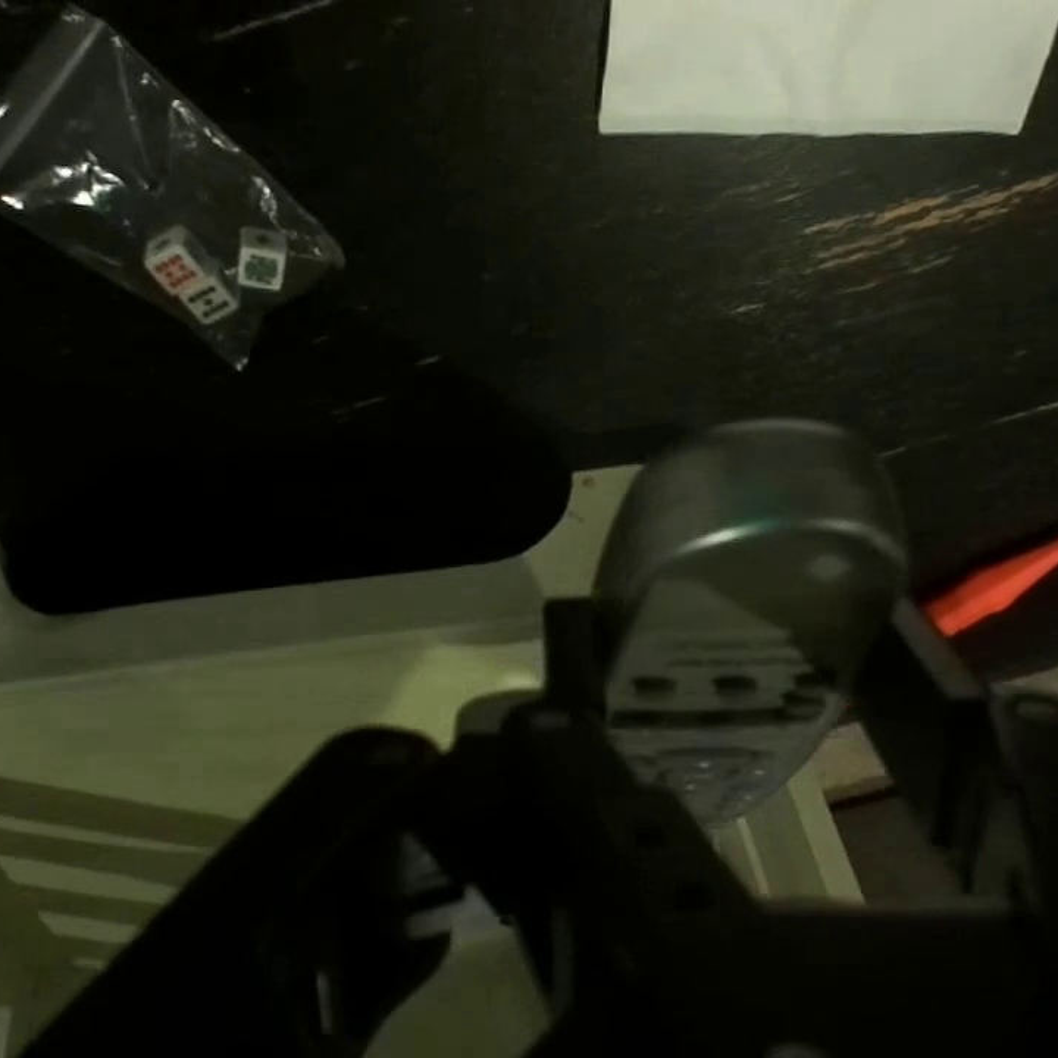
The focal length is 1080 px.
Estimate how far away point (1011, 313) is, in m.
0.47
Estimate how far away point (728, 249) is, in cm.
43.1
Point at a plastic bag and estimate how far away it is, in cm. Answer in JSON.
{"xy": [97, 163], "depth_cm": 37.1}
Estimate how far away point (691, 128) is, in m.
0.39
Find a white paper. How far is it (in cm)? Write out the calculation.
Location: (822, 68)
Edge pixels: (606, 67), (1042, 67)
Apparent size = 1042 - 606 = 436 px
True size ≈ 16.0 cm
Distance = focal length × true size / apparent size = 1080 × 16.0 / 436 = 39.6 cm
